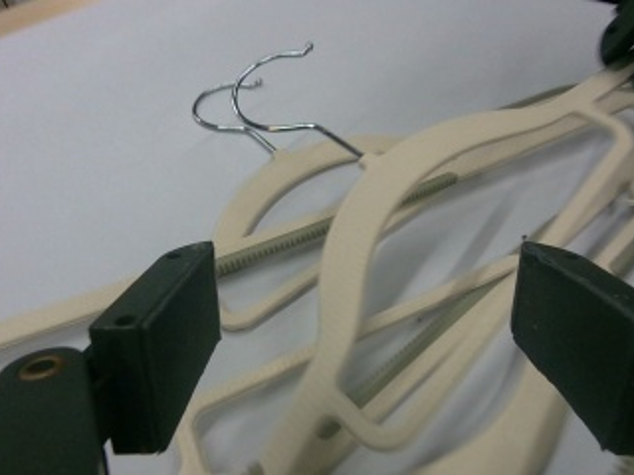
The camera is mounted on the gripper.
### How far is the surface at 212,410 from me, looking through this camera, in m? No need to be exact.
About 0.15 metres.

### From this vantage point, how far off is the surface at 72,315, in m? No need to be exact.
About 0.17 metres.

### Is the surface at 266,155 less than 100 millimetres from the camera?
No.

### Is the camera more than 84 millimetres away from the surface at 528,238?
Yes.

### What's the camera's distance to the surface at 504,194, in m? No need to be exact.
About 0.21 metres.

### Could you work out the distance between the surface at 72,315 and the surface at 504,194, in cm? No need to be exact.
About 20 centimetres.

